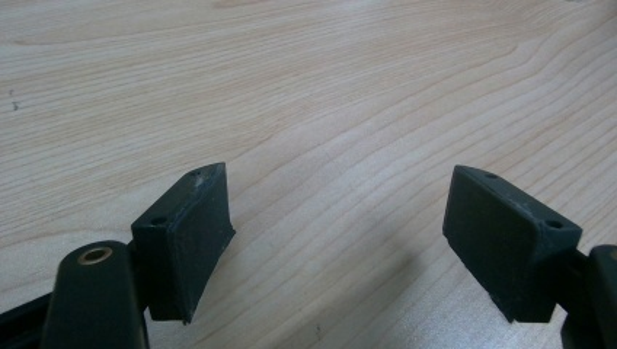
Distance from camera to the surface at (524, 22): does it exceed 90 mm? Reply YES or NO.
YES.

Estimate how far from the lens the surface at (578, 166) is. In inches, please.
Approx. 5.7 in.

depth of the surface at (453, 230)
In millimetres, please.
Approx. 100 mm.

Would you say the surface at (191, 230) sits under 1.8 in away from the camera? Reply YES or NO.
NO.

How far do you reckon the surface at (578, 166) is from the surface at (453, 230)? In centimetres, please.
Approx. 9.2 cm.

